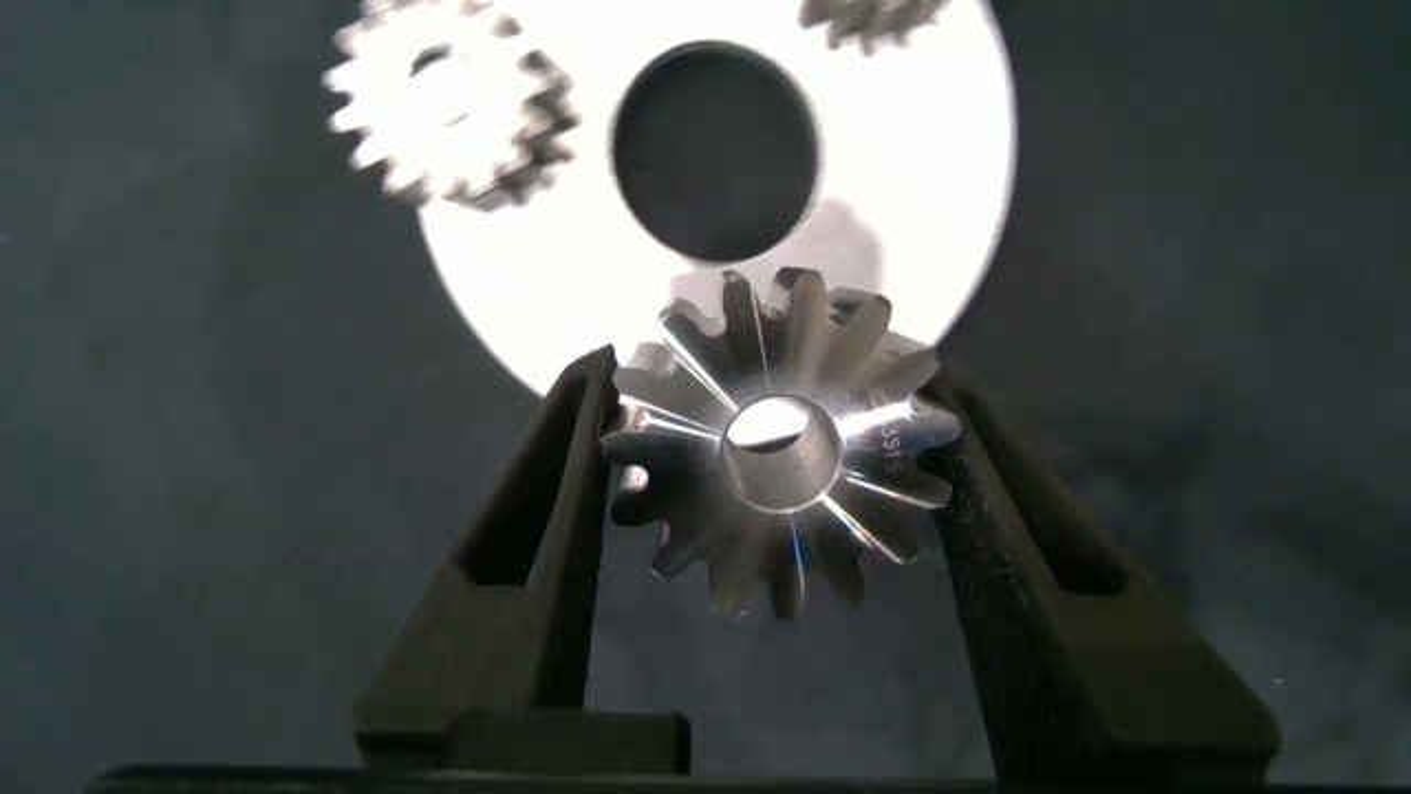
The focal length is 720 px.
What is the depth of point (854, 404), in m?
0.098
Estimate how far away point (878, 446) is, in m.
0.099
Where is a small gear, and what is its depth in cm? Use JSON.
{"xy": [457, 111], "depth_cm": 15.1}
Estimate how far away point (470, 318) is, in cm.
17.3
